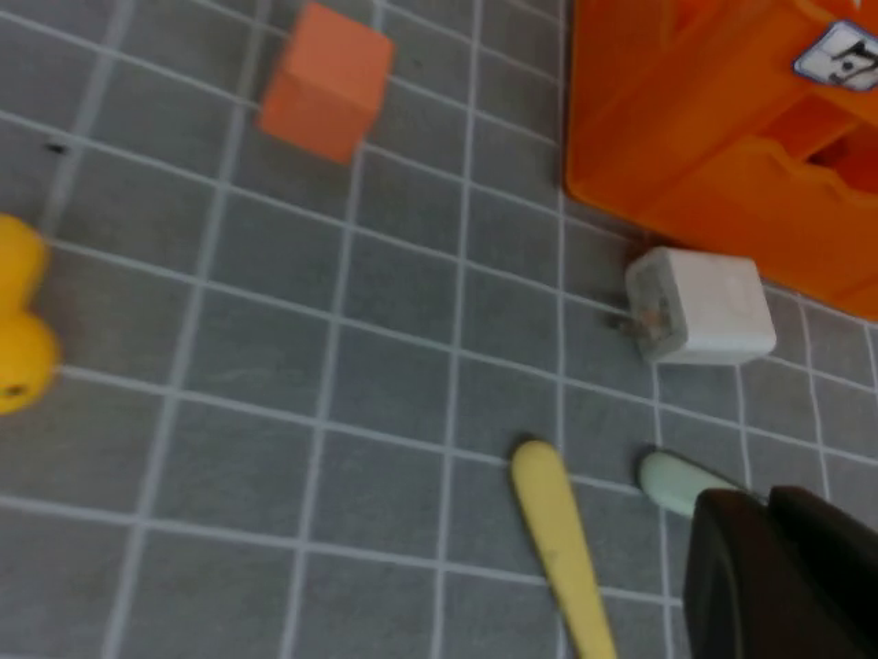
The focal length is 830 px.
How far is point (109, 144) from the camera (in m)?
0.289
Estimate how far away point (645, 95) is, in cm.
34.1
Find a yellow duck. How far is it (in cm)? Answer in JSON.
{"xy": [21, 323], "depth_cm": 22.3}
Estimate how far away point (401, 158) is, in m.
0.349
